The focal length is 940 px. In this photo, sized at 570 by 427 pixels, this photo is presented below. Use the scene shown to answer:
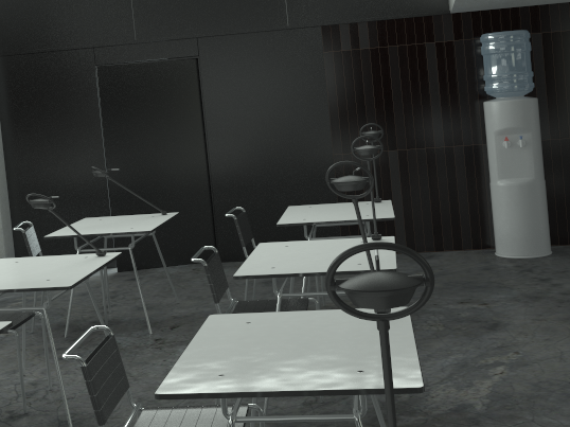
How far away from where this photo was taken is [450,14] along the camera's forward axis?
25.7 feet

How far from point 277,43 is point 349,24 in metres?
0.63

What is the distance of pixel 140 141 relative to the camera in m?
8.07

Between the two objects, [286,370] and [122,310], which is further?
[122,310]

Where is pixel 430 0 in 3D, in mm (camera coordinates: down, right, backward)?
(-1771, 1209, -7829)

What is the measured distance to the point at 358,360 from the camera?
272 cm

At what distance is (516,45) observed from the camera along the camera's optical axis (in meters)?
7.37

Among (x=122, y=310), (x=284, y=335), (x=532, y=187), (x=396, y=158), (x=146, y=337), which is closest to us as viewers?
(x=284, y=335)

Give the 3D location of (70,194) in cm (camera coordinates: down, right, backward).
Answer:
(-17, -193, -833)

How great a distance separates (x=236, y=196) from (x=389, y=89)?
1595 mm

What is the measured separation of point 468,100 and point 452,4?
82cm

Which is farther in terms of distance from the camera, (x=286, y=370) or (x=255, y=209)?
(x=255, y=209)

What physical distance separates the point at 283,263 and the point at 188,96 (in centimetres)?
410

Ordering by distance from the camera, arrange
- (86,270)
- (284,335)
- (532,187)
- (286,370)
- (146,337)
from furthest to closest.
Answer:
(532,187) > (146,337) > (86,270) > (284,335) > (286,370)

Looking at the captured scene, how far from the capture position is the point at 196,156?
8214 mm

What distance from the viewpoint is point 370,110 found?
26.2 feet

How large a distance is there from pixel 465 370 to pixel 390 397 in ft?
11.2

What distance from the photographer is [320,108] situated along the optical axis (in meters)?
8.03

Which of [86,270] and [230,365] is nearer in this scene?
[230,365]

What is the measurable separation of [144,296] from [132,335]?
3.90ft

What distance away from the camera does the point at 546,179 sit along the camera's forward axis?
7.94 m

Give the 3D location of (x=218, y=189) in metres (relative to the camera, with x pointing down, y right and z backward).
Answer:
(-0.21, -0.58, -8.20)

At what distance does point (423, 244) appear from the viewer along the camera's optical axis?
8.11m
